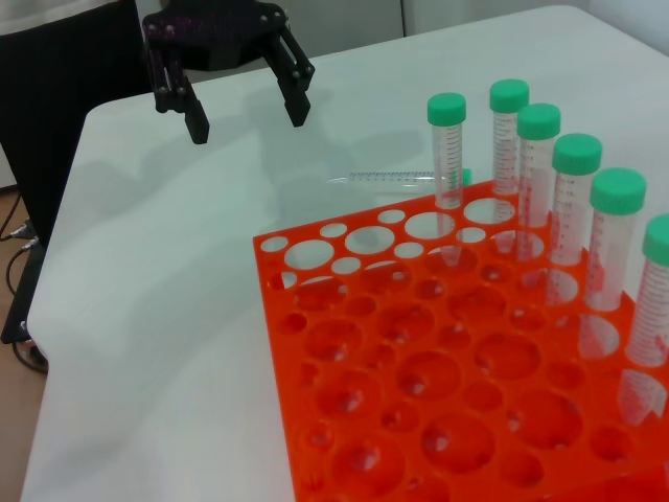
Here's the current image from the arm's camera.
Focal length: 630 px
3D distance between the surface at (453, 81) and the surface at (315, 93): 14.8cm
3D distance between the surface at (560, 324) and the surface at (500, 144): 11.4cm
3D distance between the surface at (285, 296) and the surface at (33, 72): 91.5cm
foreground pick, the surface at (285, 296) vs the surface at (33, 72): The surface at (285, 296)
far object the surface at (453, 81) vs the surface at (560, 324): The surface at (453, 81)
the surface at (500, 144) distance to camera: 36.2cm
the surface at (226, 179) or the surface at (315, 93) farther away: The surface at (315, 93)
